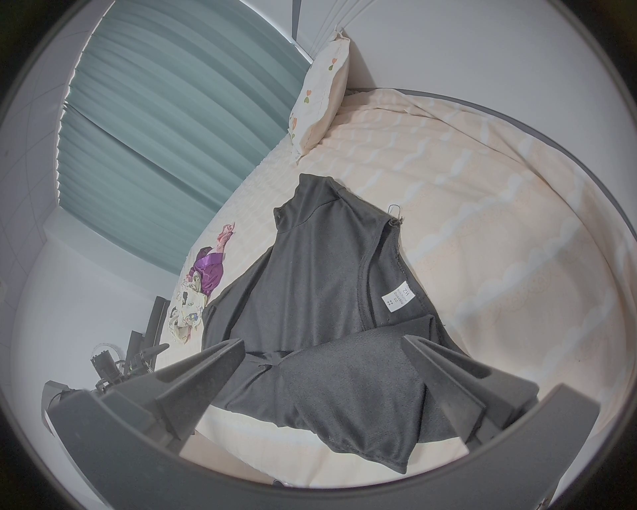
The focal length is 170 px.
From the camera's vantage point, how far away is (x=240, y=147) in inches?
49.96

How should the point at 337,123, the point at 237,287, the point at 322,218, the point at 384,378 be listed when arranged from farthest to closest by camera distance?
the point at 337,123 > the point at 237,287 > the point at 322,218 > the point at 384,378

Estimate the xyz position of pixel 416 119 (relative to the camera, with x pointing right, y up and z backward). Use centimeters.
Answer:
(19.7, 26.9, -25.6)

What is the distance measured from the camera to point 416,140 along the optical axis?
23.4 cm

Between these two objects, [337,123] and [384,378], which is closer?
[384,378]

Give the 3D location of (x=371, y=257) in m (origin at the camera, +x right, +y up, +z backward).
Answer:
(0.063, -0.003, -0.198)

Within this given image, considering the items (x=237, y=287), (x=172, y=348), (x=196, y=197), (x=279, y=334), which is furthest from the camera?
(x=196, y=197)

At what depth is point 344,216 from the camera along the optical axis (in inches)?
10.37

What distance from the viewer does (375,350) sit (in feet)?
0.45

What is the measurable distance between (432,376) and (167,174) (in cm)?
209.6

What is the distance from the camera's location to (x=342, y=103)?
0.53m

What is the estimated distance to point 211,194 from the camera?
151.6 cm

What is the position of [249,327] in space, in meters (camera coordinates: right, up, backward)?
(-0.129, -0.136, -0.298)

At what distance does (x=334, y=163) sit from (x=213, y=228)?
42.87 inches

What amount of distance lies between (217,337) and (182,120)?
168.5 cm

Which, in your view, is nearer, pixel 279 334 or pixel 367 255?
pixel 367 255

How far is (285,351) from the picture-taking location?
0.693ft

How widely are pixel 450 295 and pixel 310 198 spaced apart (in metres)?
0.29

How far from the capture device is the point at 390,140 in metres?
0.28

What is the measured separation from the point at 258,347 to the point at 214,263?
434 mm

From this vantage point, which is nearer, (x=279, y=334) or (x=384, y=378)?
(x=384, y=378)

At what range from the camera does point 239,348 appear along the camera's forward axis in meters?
0.09

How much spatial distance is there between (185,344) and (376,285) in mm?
775
